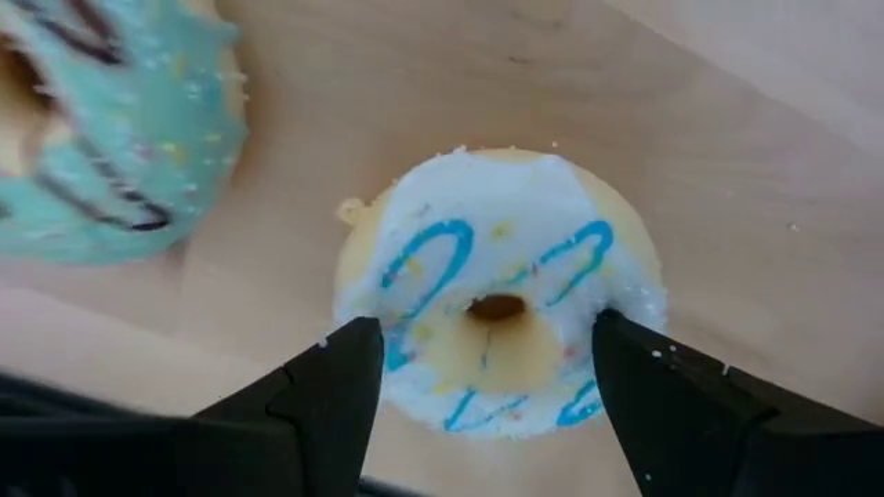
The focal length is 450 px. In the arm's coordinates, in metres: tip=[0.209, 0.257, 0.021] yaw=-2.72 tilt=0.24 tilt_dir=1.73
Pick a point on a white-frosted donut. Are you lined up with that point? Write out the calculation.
White-frosted donut: pixel (499, 311)
Where the gripper would land: (487, 298)
Gap right in the image ~ 0.004 m
Gap up in the image ~ -0.005 m
Image right, in the arm's axes = (cos(yaw), sin(yaw)) = (cos(-2.72), sin(-2.72)) = (-0.912, -0.409)
Image up, in the arm's axes = (-sin(yaw), cos(yaw)) = (0.409, -0.912)
Move = gap right * image right + gap up * image up = 0.004 * (-0.912, -0.409) + (-0.005) * (0.409, -0.912) = (-0.006, 0.003) m
New position = tip + move = (0.209, 0.257) + (-0.006, 0.003) = (0.203, 0.260) m
Distance to move = sqrt((-0.006)**2 + 0.003**2) = 0.007 m
Lined up (within 0.02 m)? 0.007 < 0.02, so yes
